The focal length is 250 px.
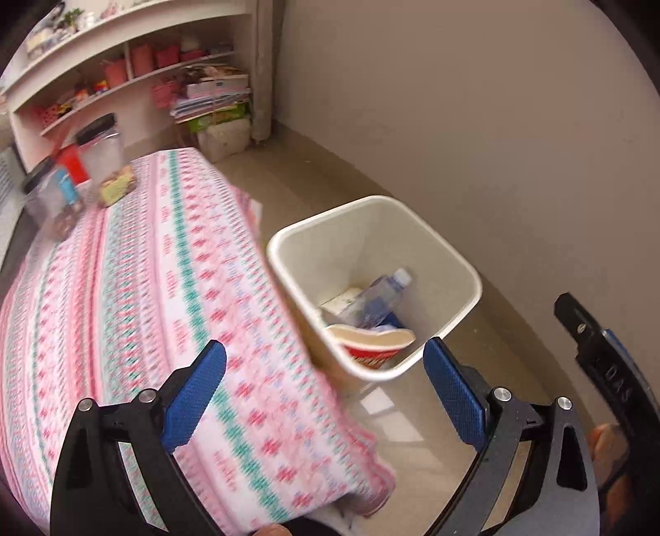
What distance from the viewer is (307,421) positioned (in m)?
0.194

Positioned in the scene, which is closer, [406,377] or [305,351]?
[305,351]

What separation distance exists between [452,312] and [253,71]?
1.032 m

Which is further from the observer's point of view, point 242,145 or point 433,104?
point 242,145

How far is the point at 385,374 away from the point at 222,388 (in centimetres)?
15.4

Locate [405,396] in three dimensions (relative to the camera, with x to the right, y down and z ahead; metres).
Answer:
(0.163, 0.249, 0.451)

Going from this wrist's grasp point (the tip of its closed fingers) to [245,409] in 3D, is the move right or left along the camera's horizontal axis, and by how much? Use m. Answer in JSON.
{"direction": "left", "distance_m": 0.071}

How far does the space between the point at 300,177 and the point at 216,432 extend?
2.769 ft

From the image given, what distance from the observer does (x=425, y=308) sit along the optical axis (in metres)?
0.401

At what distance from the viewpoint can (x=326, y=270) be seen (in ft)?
1.457

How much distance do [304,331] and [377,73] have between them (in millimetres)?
654

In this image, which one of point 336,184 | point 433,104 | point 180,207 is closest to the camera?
point 180,207

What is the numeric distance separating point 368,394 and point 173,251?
42.2cm

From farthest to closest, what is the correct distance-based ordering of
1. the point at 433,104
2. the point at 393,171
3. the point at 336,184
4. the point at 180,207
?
the point at 336,184 → the point at 393,171 → the point at 433,104 → the point at 180,207

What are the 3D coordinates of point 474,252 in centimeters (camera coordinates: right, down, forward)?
(36.3, -5.0, 53.6)

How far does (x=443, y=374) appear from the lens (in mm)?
86

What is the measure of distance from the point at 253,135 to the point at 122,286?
90.3 centimetres

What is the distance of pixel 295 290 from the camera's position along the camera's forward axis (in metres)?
0.269

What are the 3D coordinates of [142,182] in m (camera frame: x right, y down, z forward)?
(-0.366, -0.183, 0.386)

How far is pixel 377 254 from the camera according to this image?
0.449m

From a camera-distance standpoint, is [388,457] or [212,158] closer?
[388,457]

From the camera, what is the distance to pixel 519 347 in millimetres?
496

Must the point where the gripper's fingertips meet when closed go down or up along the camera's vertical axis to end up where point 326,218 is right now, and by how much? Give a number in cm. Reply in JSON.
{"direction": "up", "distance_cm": 11.2}

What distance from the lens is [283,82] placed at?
0.819 m

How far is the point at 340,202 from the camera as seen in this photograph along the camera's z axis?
78.6 centimetres

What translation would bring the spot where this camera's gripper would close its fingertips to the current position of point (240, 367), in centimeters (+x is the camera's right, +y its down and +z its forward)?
(-8.0, 5.4, 8.8)

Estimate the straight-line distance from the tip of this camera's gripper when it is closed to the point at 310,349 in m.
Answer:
0.162
